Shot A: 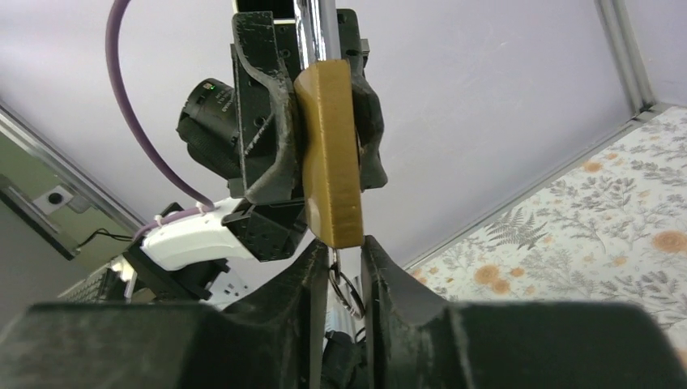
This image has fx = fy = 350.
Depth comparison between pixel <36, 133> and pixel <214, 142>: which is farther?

pixel <36, 133>

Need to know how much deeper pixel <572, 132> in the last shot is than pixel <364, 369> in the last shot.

about 19.9 cm

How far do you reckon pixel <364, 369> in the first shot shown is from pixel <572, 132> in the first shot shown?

about 66.8 cm

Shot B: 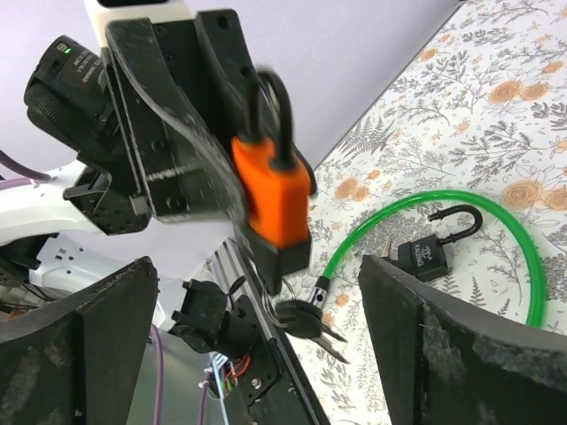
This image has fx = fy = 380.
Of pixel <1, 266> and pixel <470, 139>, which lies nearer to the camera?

pixel <1, 266>

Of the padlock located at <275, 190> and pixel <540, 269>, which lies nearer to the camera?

the padlock located at <275, 190>

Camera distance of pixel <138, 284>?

about 12.5 cm

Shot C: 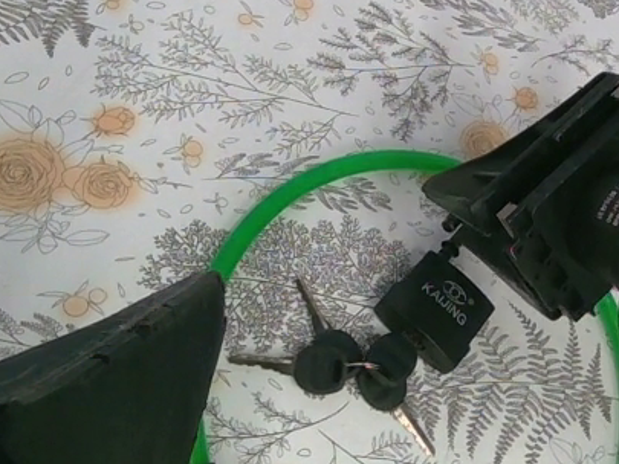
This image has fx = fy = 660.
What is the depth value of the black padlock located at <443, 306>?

about 36.9 cm

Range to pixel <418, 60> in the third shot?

about 44.8 cm

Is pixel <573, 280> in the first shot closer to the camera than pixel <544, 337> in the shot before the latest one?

no

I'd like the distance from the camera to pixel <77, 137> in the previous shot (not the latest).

about 26.8 cm

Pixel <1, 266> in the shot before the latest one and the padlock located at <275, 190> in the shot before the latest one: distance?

about 45.1 cm

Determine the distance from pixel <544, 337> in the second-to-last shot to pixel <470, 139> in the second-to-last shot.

about 52.3 cm

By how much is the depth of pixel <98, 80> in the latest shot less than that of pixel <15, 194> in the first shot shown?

20.0 cm

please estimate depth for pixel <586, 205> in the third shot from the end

about 62.3 cm

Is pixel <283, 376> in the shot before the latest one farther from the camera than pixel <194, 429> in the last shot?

yes

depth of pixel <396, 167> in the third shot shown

about 41.2 cm

